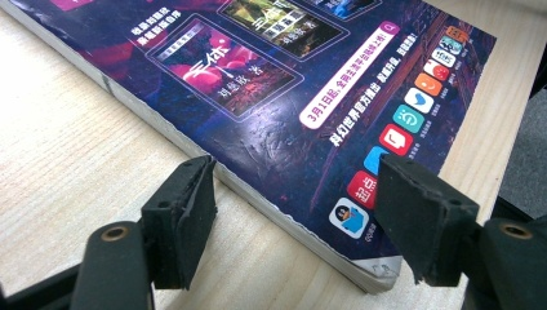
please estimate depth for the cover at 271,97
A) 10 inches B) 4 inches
B
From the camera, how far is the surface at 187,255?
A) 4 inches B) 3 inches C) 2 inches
B
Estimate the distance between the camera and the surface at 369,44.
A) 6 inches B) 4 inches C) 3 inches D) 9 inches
A
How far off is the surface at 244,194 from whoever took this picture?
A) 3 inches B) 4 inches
B
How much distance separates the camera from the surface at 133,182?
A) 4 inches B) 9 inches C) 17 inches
A
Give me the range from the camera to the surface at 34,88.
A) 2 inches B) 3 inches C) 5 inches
C
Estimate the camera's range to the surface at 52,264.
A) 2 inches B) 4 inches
B
